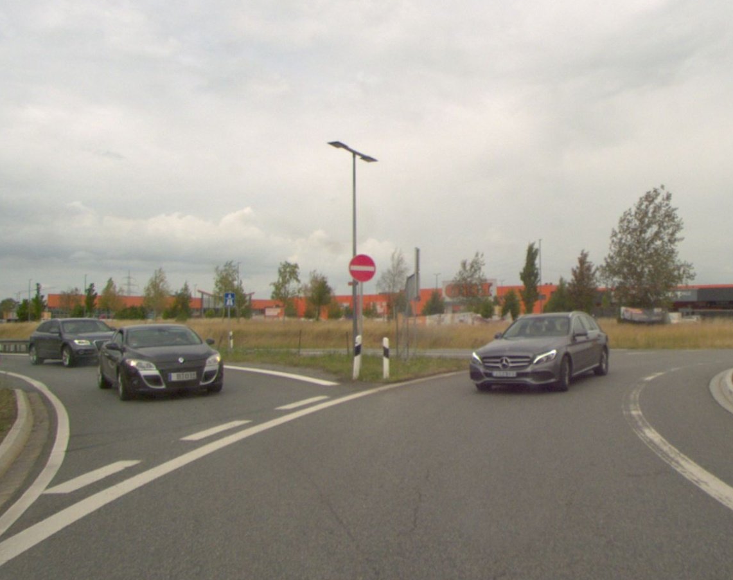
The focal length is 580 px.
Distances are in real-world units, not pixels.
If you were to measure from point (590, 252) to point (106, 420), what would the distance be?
1676 inches

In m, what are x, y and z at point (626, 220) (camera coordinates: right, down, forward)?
(19.45, -5.21, 40.64)

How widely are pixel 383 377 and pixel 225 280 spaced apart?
145 ft

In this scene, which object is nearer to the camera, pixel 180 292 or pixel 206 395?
pixel 206 395

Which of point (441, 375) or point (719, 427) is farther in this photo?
point (441, 375)

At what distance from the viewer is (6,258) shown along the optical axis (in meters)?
8.92

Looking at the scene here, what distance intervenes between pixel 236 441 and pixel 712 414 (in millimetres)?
6625

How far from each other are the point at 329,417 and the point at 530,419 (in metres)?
3.30

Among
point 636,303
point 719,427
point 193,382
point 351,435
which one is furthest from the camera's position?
point 636,303

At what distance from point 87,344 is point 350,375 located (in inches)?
405

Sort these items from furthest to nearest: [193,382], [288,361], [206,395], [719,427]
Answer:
[288,361] > [206,395] > [193,382] > [719,427]

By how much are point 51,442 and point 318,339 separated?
30536 millimetres

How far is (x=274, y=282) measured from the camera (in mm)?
51720

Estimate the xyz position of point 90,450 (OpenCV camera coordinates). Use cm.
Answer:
(-330, 201, 811)

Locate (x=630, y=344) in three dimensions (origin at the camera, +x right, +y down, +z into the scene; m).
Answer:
(12.74, 2.61, 26.02)

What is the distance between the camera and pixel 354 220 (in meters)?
20.1

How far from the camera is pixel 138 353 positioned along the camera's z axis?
12.5 meters

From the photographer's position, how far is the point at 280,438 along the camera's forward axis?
8.21 metres

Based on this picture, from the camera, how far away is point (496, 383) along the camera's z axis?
32.4ft

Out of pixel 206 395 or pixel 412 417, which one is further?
pixel 206 395

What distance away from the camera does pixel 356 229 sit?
20.2 metres

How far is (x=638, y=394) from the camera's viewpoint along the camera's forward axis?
9877mm

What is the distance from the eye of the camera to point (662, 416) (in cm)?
765
